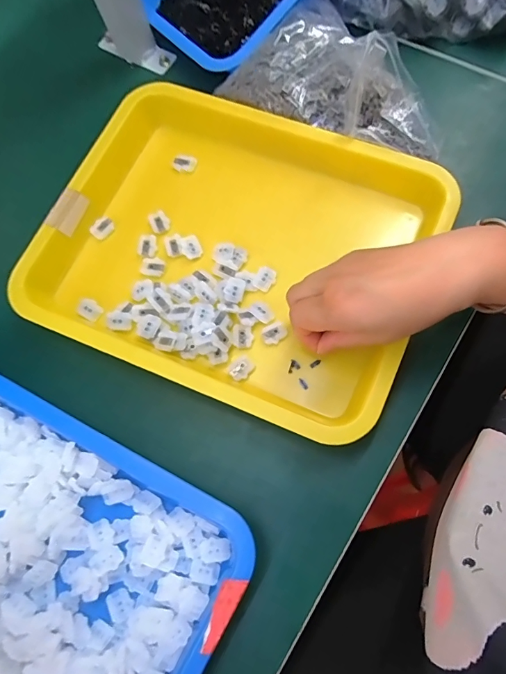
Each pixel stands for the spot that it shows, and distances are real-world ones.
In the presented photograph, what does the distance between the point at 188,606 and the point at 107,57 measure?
1.884 ft

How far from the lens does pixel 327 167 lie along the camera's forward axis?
1.339 ft

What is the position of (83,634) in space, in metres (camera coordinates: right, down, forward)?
(-0.122, 0.217, 0.297)

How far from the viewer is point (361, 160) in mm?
393

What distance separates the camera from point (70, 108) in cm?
53.3

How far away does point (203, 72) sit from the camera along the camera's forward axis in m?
0.46

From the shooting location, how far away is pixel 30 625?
0.30 m

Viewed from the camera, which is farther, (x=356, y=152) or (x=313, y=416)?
(x=356, y=152)

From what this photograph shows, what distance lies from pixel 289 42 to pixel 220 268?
0.22 metres

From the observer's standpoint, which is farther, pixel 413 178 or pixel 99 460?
pixel 413 178

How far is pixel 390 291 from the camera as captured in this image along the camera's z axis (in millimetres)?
274

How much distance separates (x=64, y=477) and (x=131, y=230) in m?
0.23

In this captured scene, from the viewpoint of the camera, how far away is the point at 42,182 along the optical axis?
20.31 inches

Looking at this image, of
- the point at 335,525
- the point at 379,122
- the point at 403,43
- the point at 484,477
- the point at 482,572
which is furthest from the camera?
the point at 403,43

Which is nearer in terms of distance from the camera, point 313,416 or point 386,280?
point 386,280

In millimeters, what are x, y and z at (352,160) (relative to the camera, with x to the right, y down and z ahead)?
(95, -161, 397)

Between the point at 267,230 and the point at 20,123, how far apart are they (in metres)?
0.33

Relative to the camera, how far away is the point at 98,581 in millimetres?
305

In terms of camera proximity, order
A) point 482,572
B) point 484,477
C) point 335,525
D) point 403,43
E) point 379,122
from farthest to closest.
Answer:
point 403,43 > point 379,122 > point 335,525 > point 484,477 > point 482,572

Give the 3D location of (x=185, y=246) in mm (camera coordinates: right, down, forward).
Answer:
(-58, -80, 403)

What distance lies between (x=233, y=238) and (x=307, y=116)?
13.1 centimetres

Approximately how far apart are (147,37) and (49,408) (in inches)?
16.22

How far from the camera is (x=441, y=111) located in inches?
16.69
